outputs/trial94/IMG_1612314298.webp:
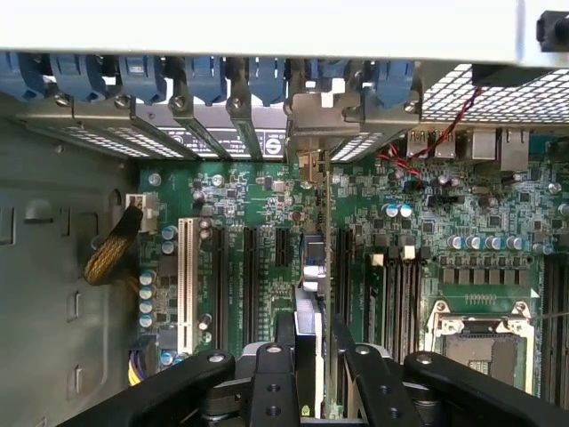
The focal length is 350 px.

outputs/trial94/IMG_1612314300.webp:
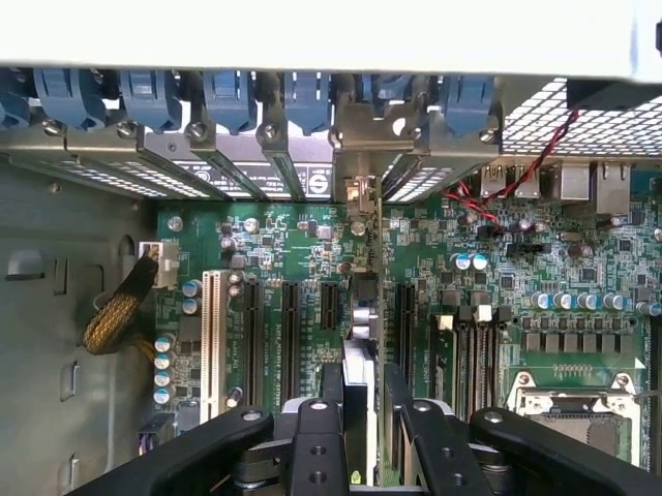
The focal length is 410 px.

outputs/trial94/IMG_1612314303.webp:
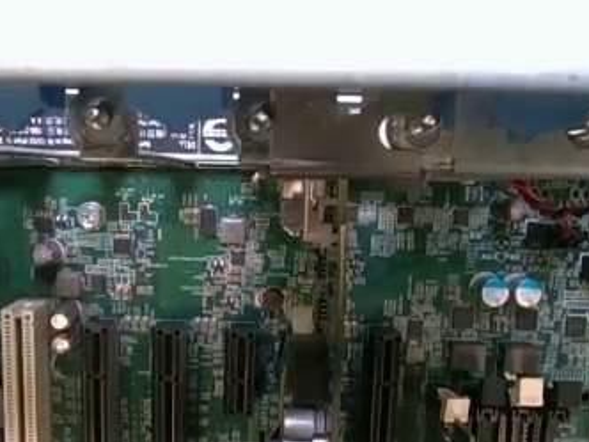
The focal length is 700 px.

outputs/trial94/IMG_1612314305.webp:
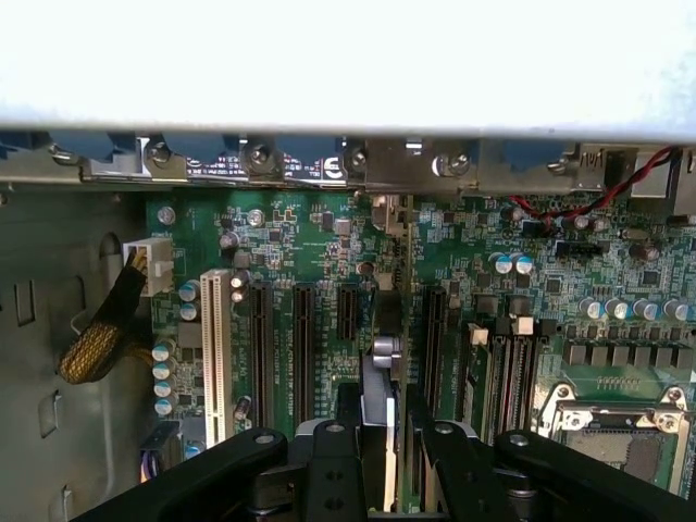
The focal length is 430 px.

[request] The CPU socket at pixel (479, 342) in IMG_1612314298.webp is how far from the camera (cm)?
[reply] 23.4 cm
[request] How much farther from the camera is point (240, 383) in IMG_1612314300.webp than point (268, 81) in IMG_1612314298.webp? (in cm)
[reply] 11.1 cm
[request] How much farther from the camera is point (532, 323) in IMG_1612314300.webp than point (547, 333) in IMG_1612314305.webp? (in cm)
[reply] 3.5 cm
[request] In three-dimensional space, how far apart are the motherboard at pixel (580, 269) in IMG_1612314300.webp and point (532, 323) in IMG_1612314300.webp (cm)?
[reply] 4.1 cm
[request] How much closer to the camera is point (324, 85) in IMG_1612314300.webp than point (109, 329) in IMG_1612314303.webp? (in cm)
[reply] 9.0 cm
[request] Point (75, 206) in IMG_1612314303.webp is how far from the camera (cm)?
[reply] 19.6 cm
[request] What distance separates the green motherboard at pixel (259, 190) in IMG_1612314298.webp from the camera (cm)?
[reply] 23.2 cm
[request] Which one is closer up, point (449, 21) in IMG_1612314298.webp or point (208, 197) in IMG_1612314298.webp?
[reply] point (449, 21) in IMG_1612314298.webp
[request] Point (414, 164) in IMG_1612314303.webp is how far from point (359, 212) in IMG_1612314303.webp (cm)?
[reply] 11.0 cm
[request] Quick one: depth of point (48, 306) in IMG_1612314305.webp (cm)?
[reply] 14.8 cm
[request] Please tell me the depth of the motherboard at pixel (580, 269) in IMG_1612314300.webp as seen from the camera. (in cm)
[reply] 22.4 cm
